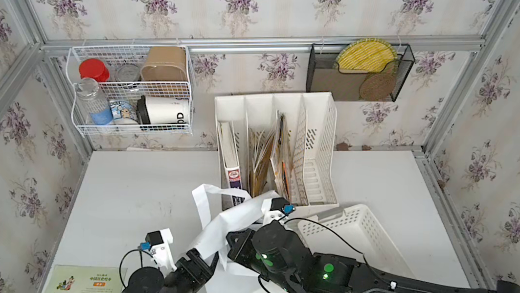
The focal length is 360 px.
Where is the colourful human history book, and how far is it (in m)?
(281, 146), 0.923 m
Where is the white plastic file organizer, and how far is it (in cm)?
(285, 142), 90.2 cm
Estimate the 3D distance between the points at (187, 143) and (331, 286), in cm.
85.1
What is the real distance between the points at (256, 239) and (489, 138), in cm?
82.9
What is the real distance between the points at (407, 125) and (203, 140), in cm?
69.6
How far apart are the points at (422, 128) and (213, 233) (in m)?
0.878
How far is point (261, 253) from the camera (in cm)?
54.5
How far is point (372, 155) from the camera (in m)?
1.251
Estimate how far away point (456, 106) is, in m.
1.116
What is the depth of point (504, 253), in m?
0.948
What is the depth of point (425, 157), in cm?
126.6
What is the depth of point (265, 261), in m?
0.548
